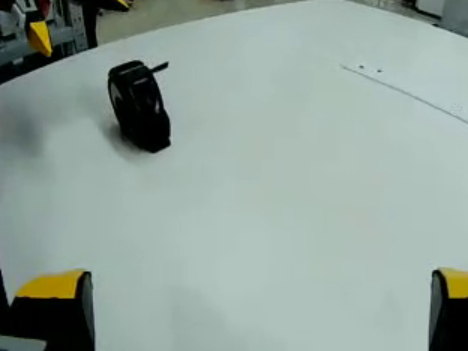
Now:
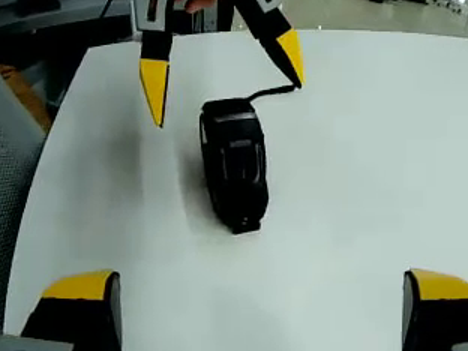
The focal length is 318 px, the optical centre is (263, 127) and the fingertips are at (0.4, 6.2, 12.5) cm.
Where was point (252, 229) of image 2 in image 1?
[165, 146]
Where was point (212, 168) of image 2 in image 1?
[126, 110]
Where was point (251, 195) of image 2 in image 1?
[157, 121]
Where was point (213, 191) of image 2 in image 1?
[129, 127]
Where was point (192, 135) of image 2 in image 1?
[102, 111]
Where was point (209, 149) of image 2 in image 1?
[121, 98]
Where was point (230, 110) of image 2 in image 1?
[128, 66]
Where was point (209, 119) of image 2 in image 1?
[115, 76]
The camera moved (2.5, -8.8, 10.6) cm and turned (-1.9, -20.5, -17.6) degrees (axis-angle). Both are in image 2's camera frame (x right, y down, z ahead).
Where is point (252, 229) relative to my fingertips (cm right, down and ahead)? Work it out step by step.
Same point in image 1: (165, 146)
Lens distortion: small
Corrected for the turn = (165, 146) rotated by (1.9, 20.5, 17.6) degrees = (281, 123)
Disparity in y = 123 − 229 = -106 px
Pixels from centre = 123 − 127 = -4 px
Depth = (focal length × move down − pixels from centre × move ahead) / disparity = (318 × (-8.8) − (-4) × 10.6) / (-106) = (-2798.4 − (-42.4)) / (-106) = -2756 / (-106) = 26.0 cm
Right of the camera ≈ -0.9 cm
Down from the camera ≈ 8.7 cm
From the fingertips = (right, down, depth) − fingertips = (-0.9, 8.7, 26.0) − (0.4, 6.2, 12.5) = (-1.3, 2.5, 13.5) cm
If I closed now, would that point be between the fingertips? no
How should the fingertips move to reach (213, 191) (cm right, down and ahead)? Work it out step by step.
Same point in image 1: (129, 127)
Lens distortion: small
Corrected for the turn = (129, 127) rotated by (1.9, 20.5, 17.6) degrees = (255, 96)
Disparity in y = 96 − 191 = -95 px
Pixels from centre = 96 − 127 = -31 px
Depth = (focal length × move down − pixels from centre × move ahead) / disparity = (318 × (-8.8) − (-31) × 10.6) / (-95) = (-2798.4 − (-328.6)) / (-95) = -2469.8 / (-95) = 26.0 cm
Right of the camera ≈ -4.1 cm
Down from the camera ≈ 5.4 cm
From the fingertips = (right, down, depth) − fingertips = (-4.1, 5.4, 26.0) − (0.4, 6.2, 12.5) = (-4.5, -0.8, 13.5) cm
If I closed now, would that point be between the fingertips? no
